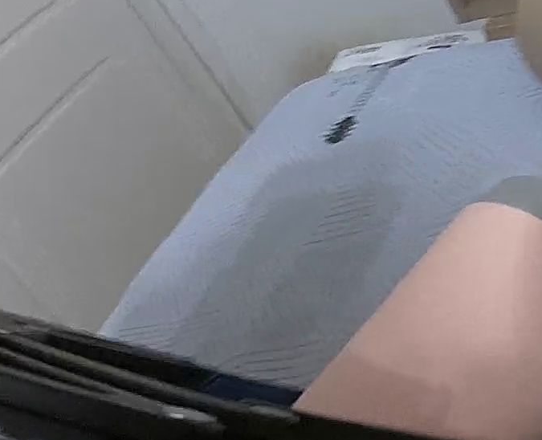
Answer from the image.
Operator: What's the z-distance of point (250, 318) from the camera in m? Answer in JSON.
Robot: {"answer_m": 0.3}
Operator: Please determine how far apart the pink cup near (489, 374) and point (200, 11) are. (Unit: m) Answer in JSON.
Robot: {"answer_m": 1.4}
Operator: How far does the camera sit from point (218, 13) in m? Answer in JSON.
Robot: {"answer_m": 1.4}
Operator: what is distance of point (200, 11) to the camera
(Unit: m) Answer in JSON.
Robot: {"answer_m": 1.4}
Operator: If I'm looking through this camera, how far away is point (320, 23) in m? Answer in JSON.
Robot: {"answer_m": 1.2}
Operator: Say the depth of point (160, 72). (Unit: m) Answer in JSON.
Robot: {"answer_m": 1.4}
